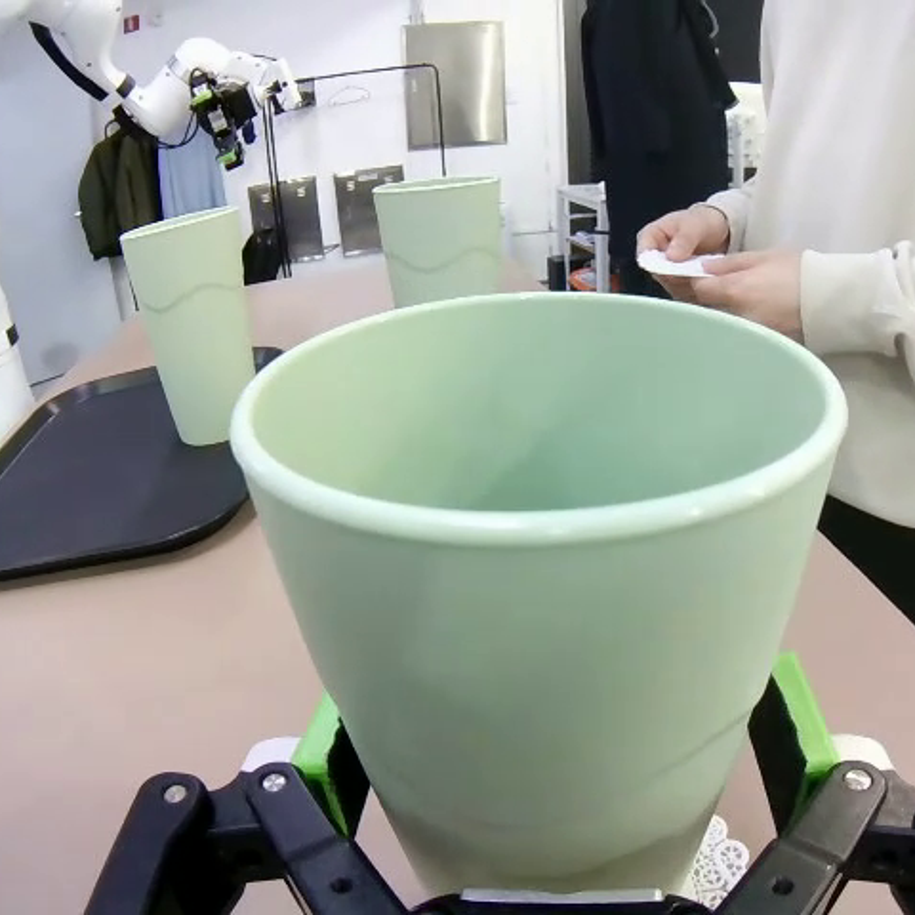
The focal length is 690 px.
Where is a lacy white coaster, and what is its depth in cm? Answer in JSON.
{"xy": [723, 862], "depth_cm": 18.2}
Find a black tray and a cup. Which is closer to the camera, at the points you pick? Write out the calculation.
Black tray: at (96, 485), depth ≈ 40.7 cm
Cup: at (582, 639), depth ≈ 6.6 cm
Depths: 6.6 < 40.7
Closer to the camera: cup
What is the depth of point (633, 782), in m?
0.08
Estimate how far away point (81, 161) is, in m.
3.15
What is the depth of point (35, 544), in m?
0.34
